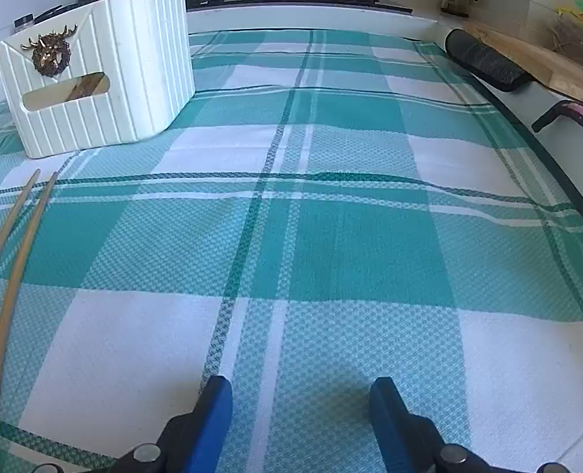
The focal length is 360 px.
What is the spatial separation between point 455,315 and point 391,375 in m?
0.04

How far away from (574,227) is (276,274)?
7.68 inches

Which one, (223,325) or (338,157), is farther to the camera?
(338,157)

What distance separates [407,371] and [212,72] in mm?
404

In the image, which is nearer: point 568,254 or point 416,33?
point 568,254

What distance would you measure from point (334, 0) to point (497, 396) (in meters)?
0.80

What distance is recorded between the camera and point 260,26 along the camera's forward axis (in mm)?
599

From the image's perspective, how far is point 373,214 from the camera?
0.19 meters

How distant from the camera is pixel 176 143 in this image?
0.857 ft

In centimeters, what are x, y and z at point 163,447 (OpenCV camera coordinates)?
(-3.2, 5.1, 7.2)

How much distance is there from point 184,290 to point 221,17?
0.64 m

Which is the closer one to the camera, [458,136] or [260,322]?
[260,322]

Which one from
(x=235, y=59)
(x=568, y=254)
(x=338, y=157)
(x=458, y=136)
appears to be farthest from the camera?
(x=235, y=59)

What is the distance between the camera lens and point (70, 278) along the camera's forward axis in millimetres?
160

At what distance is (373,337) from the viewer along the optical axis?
0.13 m

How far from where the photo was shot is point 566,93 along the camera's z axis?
0.736 ft

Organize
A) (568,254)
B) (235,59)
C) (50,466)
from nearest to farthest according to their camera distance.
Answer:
(50,466) → (568,254) → (235,59)

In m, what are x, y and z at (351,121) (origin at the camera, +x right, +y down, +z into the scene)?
(0.048, -0.095, 0.281)

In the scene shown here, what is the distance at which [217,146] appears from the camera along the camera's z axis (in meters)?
0.25

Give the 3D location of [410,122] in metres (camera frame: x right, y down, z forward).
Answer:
(0.099, -0.099, 0.283)

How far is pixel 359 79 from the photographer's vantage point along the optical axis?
37.2 centimetres

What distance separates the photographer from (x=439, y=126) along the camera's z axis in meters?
0.28

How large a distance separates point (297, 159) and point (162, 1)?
0.18 meters
